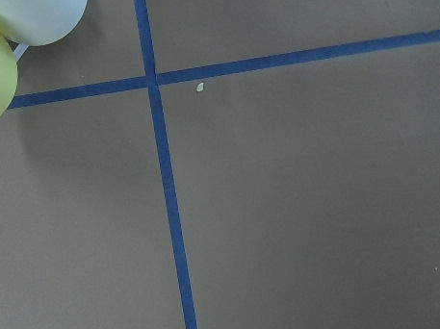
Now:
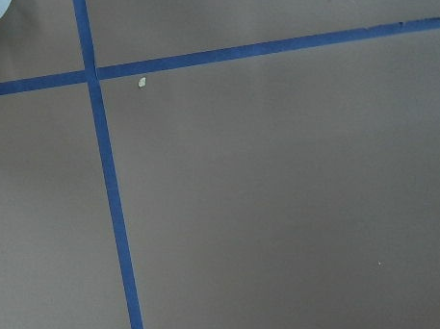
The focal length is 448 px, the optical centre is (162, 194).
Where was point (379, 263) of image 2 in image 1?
[437, 268]
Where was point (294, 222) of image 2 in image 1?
[348, 226]
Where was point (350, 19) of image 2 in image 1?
[409, 24]
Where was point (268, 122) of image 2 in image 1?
[323, 126]
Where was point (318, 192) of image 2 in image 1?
[373, 196]
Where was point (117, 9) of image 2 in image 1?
[177, 17]
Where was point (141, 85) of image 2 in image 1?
[199, 90]
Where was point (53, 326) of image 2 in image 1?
[110, 320]
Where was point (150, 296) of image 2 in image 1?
[204, 295]
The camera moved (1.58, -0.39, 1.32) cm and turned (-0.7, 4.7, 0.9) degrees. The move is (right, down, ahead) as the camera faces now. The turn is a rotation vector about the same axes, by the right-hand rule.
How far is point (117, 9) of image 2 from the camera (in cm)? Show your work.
Same point in image 1: (177, 17)
Lens distortion: small
With the camera's turn undone = (177, 17) rotated by (0.7, -4.7, -0.9) degrees = (137, 11)
Shift in x = 137 - 117 = 20 px
Pixels from centre = 137 - 162 = -25 px
Depth = (focal length × move right - pixels from centre × move ahead) / shift = (448 × 1.58 - (-25) × 1.32) / 20 = (707.84 - (-33)) / 20 = 740.84 / 20 = 37.0 cm
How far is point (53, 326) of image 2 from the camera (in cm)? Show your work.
Same point in image 1: (110, 320)
Lens distortion: small
With the camera's turn undone = (110, 320) rotated by (0.7, -4.7, -0.9) degrees = (75, 317)
Shift in x = 75 - 53 = 22 px
Pixels from centre = 75 - 162 = -87 px
Depth = (focal length × move right - pixels from centre × move ahead) / shift = (448 × 1.58 - (-87) × 1.32) / 22 = (707.84 - (-114.84)) / 22 = 822.68 / 22 = 37.4 cm
